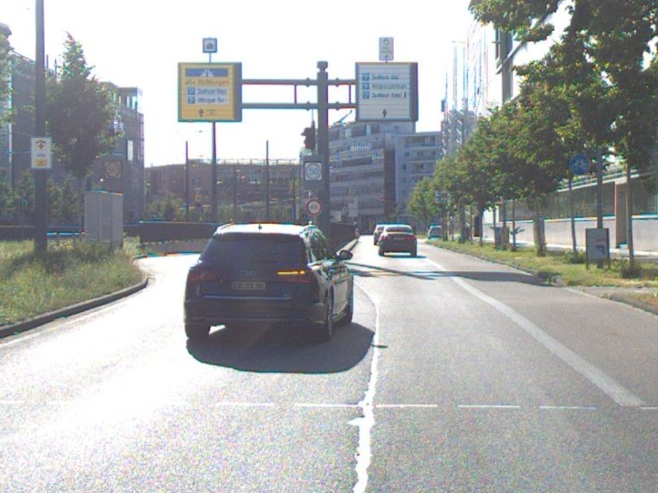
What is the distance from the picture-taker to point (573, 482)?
8678mm

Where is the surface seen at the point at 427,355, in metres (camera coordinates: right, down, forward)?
(1.18, 1.25, 16.58)

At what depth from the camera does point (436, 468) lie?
29.8 ft

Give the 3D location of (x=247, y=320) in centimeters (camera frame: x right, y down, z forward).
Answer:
(-94, 83, 1655)

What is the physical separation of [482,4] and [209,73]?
30.9 meters

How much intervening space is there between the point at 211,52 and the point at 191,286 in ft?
135

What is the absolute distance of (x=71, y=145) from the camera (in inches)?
1828

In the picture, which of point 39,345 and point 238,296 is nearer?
point 238,296

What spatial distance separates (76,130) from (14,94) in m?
8.36

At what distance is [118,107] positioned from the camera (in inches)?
1825

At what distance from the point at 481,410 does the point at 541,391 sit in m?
1.45

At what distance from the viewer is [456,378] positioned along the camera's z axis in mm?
14186

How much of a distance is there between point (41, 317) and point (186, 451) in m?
11.9

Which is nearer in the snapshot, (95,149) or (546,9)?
(546,9)

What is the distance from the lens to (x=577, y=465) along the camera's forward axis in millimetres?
9222

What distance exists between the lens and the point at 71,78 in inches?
1840

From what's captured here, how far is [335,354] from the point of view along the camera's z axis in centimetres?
1667

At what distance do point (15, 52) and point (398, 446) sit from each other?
28.5m

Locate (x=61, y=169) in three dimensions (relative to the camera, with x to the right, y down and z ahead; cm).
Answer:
(-867, -239, 4639)

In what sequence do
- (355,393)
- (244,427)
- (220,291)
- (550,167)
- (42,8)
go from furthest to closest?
(550,167)
(42,8)
(220,291)
(355,393)
(244,427)

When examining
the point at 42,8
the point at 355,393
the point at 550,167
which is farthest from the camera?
the point at 550,167

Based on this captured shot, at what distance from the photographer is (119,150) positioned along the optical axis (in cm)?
4600

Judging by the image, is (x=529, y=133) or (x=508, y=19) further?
(x=529, y=133)
